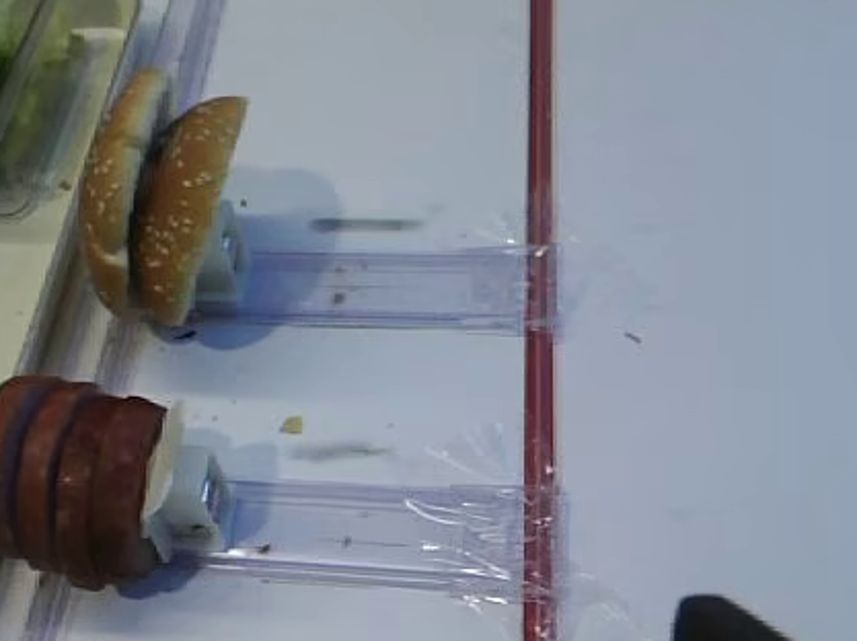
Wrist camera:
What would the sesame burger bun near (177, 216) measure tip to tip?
about 78 millimeters
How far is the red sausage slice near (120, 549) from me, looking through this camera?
about 314 millimeters
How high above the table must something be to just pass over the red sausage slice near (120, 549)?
about 57 millimeters
